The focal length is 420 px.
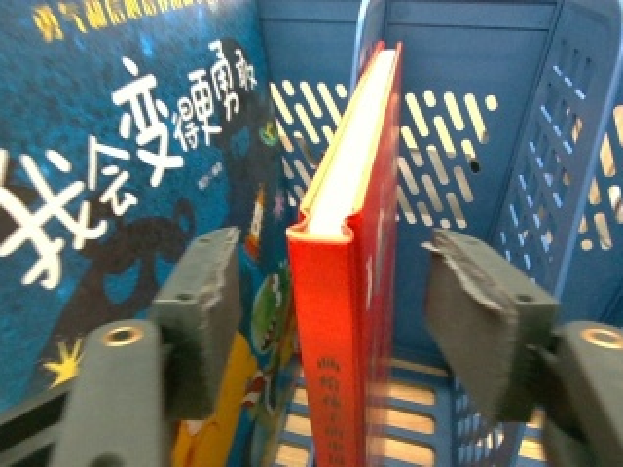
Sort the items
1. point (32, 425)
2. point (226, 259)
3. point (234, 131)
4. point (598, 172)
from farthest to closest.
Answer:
point (598, 172) > point (234, 131) > point (226, 259) > point (32, 425)

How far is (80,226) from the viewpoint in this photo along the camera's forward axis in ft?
0.366

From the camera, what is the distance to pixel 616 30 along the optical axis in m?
0.136

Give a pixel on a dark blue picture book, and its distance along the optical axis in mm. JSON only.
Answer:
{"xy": [69, 176], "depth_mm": 107}

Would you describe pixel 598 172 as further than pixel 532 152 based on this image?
Yes

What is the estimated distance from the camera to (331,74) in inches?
9.50

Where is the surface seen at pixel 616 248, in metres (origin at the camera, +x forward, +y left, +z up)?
(0.252, -0.178, -0.009)

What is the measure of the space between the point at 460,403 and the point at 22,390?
0.891 feet

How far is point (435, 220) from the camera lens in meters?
0.275

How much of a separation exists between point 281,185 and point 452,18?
132 millimetres

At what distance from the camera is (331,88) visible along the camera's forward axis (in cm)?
24.5

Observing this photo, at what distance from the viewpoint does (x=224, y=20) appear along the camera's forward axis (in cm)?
19.1

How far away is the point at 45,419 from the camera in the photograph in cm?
6.2

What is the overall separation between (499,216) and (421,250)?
2.15 inches

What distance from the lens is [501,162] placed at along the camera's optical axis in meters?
0.244

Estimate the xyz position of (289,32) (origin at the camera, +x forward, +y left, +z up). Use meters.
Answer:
(0.233, 0.013, 0.112)

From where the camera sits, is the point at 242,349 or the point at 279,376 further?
the point at 279,376

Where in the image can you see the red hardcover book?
[353, 253]

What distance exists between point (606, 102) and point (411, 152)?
122 mm
